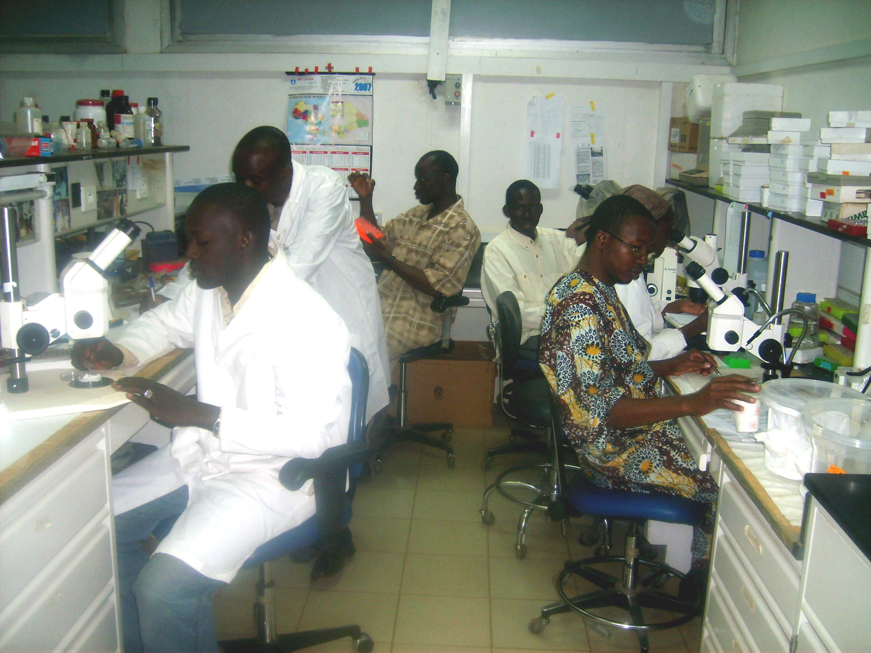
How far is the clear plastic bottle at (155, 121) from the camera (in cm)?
337.1
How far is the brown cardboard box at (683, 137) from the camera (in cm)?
382.0
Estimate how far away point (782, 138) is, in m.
2.486
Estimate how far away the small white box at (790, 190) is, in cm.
243.6
